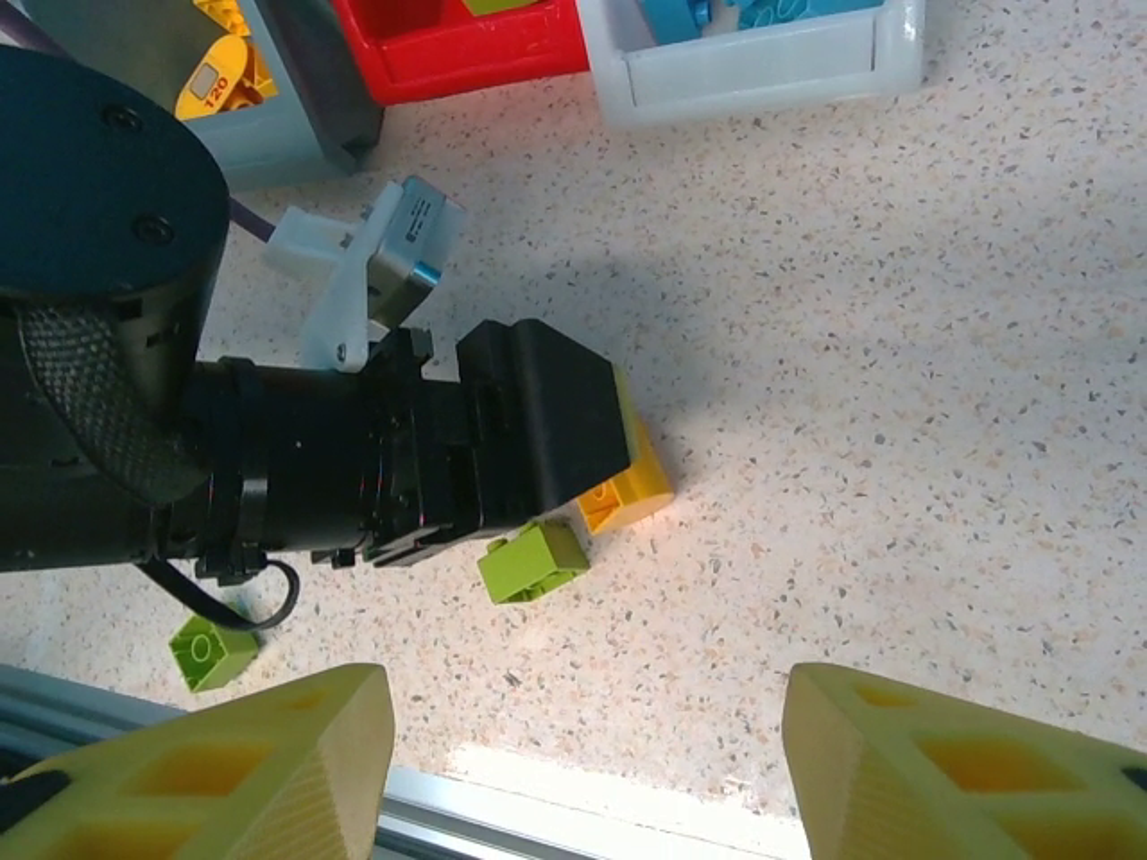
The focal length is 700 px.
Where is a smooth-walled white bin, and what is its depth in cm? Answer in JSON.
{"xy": [850, 54], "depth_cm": 24.5}
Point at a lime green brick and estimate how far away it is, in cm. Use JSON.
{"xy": [534, 563], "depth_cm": 27.1}
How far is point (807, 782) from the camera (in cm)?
8.5
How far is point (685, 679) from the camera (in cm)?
27.1
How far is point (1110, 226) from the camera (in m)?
0.237
